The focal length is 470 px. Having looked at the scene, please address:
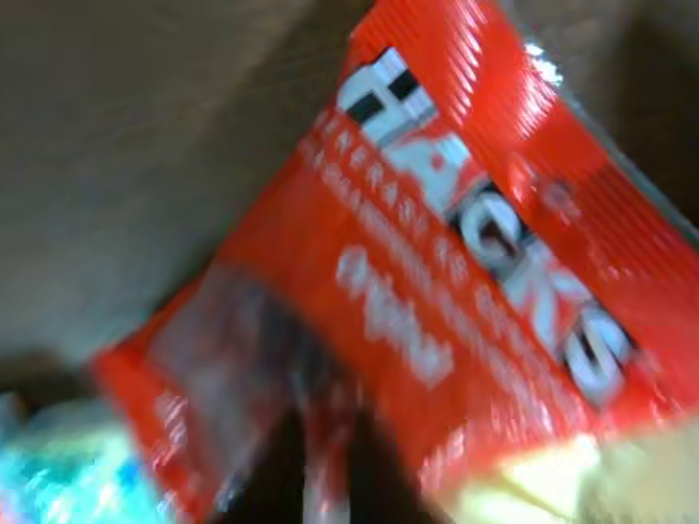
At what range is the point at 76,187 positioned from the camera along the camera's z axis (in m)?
0.148

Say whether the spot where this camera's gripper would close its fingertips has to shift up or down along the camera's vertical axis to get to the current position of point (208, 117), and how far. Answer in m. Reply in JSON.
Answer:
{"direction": "up", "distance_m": 0.077}

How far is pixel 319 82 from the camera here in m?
0.130

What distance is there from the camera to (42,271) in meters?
0.160

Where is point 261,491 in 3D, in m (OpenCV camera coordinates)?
(-0.012, 0.030, 0.061)

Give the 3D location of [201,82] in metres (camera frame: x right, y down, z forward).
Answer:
(-0.043, -0.052, 0.134)

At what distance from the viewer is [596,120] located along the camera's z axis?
0.126 m

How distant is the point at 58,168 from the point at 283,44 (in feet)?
0.273

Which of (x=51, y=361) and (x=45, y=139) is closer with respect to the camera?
(x=45, y=139)

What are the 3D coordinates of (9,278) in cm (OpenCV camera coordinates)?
(-12.2, 0.6, 16.2)

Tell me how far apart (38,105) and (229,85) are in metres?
0.063

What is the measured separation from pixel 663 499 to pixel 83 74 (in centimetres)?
22.5

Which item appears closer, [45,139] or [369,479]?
[369,479]

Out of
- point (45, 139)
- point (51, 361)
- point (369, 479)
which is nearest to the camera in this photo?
point (369, 479)

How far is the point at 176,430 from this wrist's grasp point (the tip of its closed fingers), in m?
0.063

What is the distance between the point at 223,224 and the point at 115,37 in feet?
0.203

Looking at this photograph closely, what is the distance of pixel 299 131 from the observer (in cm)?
13.5

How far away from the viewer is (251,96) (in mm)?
133

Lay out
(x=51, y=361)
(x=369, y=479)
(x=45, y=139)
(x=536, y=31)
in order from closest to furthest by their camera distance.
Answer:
(x=369, y=479) < (x=536, y=31) < (x=45, y=139) < (x=51, y=361)

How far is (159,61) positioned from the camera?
5.23 inches

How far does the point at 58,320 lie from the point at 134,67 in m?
0.095

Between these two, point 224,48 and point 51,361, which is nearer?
point 224,48

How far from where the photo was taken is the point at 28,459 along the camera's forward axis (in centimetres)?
15.2

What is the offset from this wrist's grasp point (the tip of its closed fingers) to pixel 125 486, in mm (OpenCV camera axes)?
(-67, 39, 55)

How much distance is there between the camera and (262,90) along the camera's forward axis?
132 mm

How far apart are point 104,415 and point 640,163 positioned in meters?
0.183

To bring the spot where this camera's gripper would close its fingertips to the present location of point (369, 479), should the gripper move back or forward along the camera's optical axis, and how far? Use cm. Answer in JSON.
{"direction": "back", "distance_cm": 3.0}
